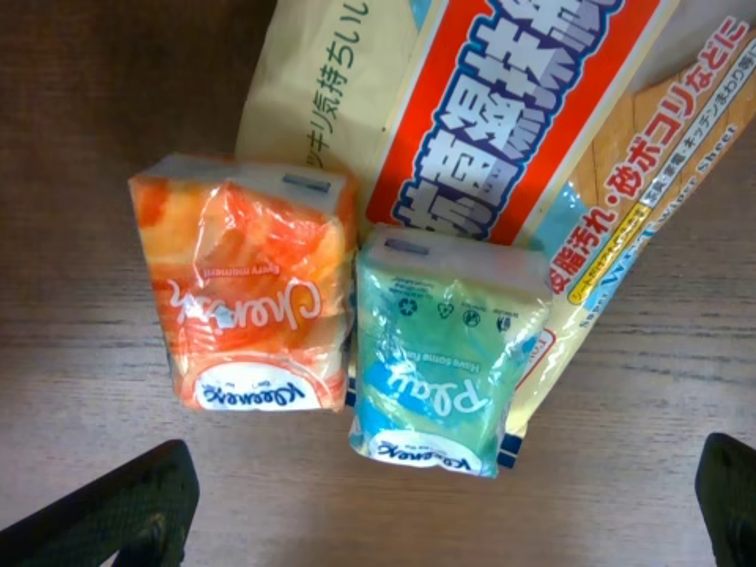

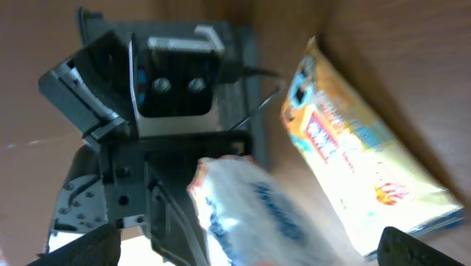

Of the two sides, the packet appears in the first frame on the left.
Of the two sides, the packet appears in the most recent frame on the right.
